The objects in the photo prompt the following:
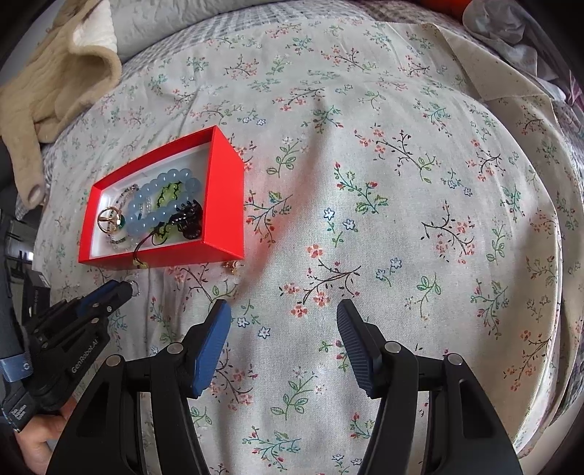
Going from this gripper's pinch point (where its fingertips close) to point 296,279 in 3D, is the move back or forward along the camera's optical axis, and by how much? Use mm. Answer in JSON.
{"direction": "forward", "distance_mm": 34}

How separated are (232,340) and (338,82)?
11.74 inches

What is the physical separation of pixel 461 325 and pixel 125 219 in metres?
0.313

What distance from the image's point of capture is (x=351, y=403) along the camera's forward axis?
131 mm

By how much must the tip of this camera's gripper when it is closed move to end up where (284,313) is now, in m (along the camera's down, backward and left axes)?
(0.012, -0.031, 0.002)

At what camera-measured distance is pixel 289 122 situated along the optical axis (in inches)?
7.95

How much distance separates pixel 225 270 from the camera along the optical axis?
6.98 inches

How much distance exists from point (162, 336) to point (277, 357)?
116 mm

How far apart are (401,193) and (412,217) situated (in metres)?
0.022

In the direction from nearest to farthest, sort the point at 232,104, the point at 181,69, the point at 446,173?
the point at 446,173 → the point at 232,104 → the point at 181,69

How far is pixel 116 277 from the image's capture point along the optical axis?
208 mm

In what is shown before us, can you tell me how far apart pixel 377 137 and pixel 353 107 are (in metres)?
0.043

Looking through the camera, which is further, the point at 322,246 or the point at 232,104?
the point at 232,104

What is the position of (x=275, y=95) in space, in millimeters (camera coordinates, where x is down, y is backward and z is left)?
(-176, -218, 12)

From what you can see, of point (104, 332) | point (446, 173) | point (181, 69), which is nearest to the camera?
point (104, 332)

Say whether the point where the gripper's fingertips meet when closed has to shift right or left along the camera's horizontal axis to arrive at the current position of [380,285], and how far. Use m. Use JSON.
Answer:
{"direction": "right", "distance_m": 0.068}

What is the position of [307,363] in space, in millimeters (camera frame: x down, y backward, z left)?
(83, -146, -15)

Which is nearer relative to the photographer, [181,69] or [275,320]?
[275,320]

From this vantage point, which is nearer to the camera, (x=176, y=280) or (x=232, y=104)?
(x=176, y=280)

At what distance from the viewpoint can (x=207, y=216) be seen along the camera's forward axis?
0.421 feet

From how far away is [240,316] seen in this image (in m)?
0.164

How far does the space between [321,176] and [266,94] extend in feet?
0.490

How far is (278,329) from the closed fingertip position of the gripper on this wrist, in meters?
0.039

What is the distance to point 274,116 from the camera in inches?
8.17

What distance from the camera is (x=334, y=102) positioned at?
196mm

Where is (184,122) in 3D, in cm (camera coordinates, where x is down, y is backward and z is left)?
(-16.2, -23.7, 13.1)

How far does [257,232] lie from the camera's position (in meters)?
0.183
